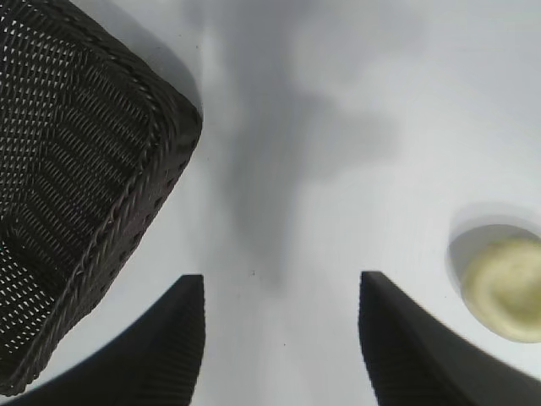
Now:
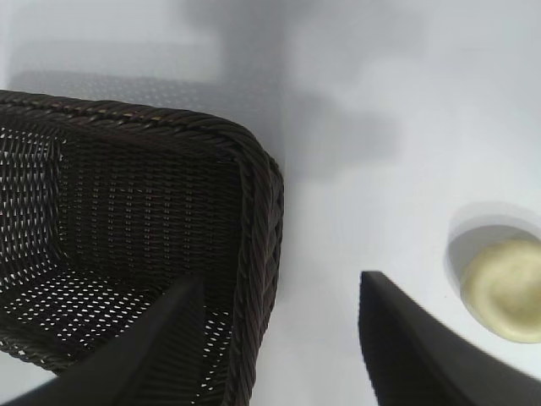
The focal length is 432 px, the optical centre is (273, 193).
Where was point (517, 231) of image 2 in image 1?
[518, 230]
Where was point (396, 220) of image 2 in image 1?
[396, 220]
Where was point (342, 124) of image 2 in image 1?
[342, 125]
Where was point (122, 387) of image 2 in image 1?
on the gripper
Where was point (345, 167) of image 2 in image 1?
[345, 168]
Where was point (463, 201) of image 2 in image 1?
[463, 201]
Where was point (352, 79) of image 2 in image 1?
[351, 79]
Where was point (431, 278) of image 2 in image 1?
[432, 278]
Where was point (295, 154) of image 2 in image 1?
[295, 154]
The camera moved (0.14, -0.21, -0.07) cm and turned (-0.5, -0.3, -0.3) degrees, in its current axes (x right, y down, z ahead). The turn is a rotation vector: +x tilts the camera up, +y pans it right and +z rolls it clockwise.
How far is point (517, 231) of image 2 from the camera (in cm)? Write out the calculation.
Same point in image 1: (518, 230)
Lens distortion: small
Without the rotation = (518, 230) rotated by (0.5, 0.3, 0.3) degrees = (521, 228)
Shift in x = 521 − 517 = 4 px, too small to triangulate
Depth by eye ≈ 27.7 cm
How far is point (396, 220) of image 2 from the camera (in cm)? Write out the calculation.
Same point in image 1: (396, 220)
Lens distortion: small
Without the rotation = (396, 220) rotated by (0.5, 0.3, 0.3) degrees = (398, 217)
Shift in y = 217 − 220 = -3 px, too small to triangulate
Depth by eye ≈ 30.4 cm
